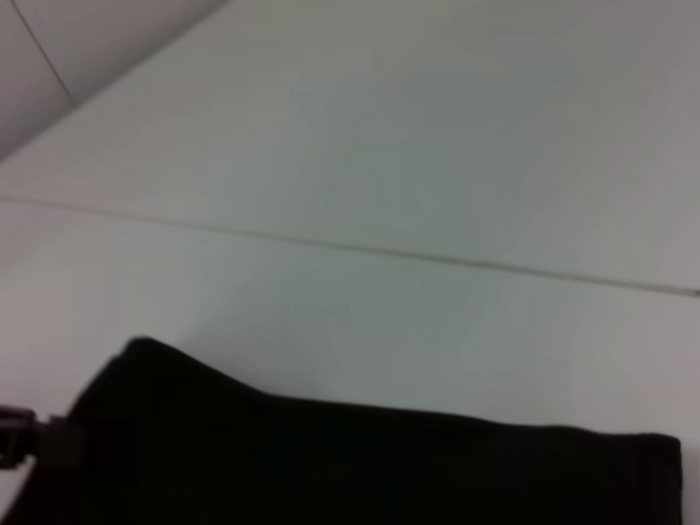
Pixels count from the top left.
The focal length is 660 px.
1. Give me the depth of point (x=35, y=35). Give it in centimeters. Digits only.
79.5
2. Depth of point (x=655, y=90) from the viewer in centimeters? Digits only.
46.3
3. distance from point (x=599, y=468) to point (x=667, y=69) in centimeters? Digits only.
33.8
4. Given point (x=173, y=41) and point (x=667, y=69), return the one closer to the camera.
point (x=667, y=69)
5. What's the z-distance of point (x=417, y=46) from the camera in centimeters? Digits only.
64.6
